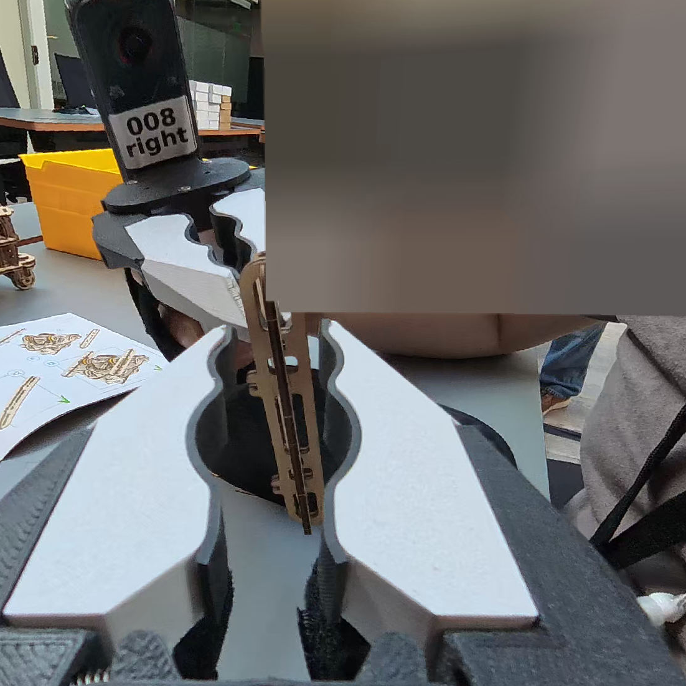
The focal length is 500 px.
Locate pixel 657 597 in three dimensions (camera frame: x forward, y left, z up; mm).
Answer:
(227, -131, -110)

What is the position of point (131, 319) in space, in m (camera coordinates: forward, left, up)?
(0.429, 0.194, 0.020)

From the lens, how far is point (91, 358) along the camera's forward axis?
1.130 feet

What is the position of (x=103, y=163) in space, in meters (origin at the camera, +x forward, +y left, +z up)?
(0.650, 0.328, 0.239)

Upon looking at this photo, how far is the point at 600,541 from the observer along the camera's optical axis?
25.6cm

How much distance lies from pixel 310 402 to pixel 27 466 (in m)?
0.19

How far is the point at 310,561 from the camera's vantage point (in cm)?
22.5

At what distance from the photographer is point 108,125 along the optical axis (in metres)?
0.23

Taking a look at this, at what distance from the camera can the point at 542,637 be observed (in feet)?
0.21

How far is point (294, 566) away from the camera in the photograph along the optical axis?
22.1cm

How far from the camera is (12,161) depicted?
2.52 metres

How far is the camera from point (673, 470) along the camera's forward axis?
247 mm

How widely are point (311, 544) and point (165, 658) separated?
0.19 meters

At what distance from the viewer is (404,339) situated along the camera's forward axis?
42.3 cm
